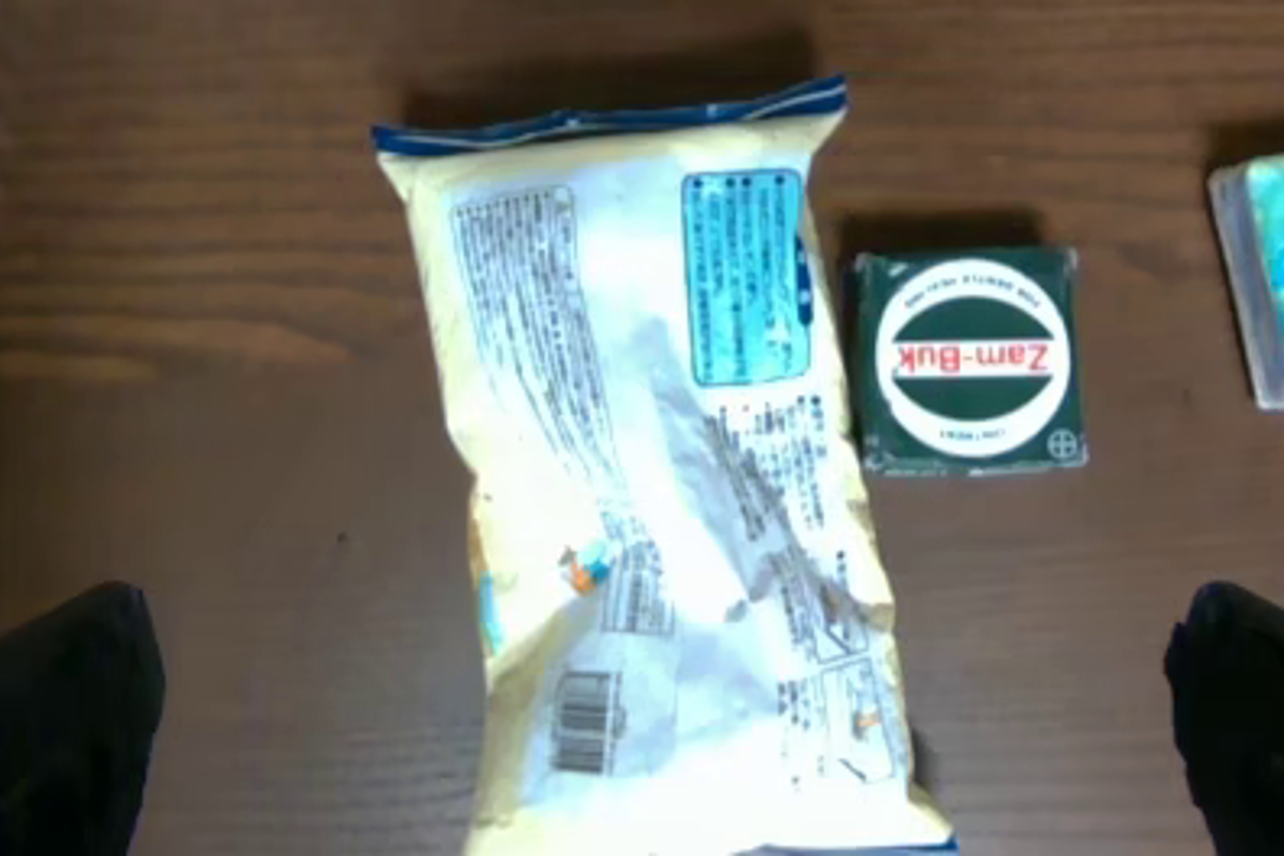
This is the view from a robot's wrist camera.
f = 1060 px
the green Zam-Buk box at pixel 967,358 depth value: 11.7in
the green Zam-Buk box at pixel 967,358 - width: 2.4in
